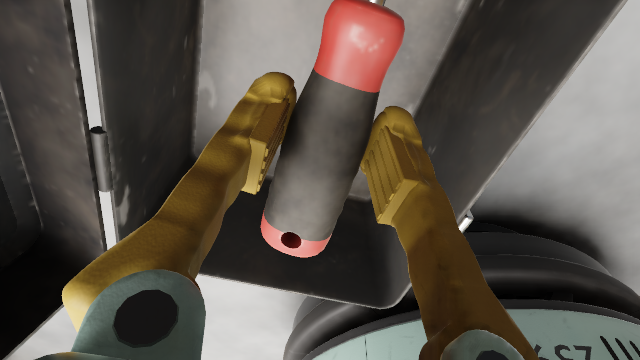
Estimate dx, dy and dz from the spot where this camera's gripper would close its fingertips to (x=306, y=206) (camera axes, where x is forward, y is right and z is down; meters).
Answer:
(-0.004, -0.009, 0.033)

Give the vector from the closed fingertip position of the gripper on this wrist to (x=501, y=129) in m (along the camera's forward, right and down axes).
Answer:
(0.047, 0.094, -0.005)

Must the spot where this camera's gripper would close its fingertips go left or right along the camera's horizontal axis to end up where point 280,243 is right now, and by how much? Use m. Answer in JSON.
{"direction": "left", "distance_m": 0.021}

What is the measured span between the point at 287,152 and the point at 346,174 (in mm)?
23

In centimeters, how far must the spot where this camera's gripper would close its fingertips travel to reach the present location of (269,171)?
20.5

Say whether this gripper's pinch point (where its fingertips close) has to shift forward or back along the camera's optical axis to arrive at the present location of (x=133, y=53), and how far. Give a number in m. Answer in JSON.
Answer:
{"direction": "forward", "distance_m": 0.041}

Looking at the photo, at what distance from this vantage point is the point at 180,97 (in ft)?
0.845

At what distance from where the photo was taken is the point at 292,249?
0.142 m

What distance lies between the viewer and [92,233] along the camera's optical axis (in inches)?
8.26

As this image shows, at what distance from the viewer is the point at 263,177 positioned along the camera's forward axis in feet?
0.361

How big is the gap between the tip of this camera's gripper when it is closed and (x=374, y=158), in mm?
23

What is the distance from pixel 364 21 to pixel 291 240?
91 millimetres

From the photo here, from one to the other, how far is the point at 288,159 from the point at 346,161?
0.021m

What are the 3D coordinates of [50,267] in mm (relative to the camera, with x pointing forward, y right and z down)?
(214, -173, 56)

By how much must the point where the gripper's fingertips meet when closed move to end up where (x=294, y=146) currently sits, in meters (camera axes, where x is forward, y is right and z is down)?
(-0.014, -0.013, 0.010)

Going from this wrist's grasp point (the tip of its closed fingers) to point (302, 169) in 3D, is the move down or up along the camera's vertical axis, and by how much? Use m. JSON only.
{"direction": "down", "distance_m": 0.019}

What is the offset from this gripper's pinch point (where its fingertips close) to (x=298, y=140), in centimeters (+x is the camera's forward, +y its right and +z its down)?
(-1.6, -1.2, 0.9)

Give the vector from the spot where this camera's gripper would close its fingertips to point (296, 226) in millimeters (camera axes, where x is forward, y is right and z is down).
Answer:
(1, -14, 41)

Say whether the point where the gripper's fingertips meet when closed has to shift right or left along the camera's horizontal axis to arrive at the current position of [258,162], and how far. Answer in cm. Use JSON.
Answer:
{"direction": "left", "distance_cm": 2.2}

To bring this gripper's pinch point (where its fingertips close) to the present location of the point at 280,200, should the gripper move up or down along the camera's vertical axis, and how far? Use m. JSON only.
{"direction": "down", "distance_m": 0.031}
